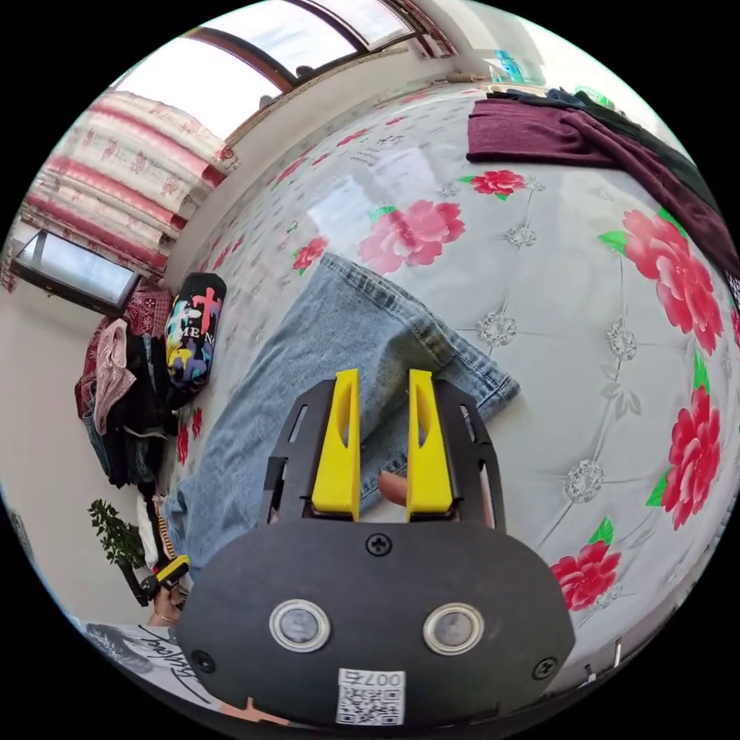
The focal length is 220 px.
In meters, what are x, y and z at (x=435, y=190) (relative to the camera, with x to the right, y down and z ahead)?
(0.104, -0.304, 0.265)

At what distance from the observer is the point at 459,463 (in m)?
0.069

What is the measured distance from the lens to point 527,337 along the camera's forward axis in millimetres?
165

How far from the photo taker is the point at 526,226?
0.598 feet

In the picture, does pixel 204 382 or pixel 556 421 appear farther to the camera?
pixel 204 382

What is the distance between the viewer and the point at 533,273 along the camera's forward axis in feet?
0.563

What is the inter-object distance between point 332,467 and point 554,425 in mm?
178

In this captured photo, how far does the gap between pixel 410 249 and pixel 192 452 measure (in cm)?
71.2

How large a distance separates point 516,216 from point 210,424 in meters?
0.685

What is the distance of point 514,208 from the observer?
19.4cm

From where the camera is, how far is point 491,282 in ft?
0.633

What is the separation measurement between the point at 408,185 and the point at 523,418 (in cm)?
41.4

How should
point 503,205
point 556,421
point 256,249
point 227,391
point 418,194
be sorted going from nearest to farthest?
1. point 556,421
2. point 503,205
3. point 418,194
4. point 227,391
5. point 256,249

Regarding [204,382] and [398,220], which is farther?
[204,382]

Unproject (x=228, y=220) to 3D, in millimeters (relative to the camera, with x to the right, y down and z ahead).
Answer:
(-1039, -1141, 1121)

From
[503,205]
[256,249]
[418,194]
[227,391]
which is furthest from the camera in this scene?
[256,249]

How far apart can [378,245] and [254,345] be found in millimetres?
289

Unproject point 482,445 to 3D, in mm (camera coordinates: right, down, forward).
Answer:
(43, 26, 75)

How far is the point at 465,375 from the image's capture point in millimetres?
177

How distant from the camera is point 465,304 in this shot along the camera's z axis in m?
0.202

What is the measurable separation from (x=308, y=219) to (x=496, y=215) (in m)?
0.426

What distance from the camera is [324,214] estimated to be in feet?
1.315
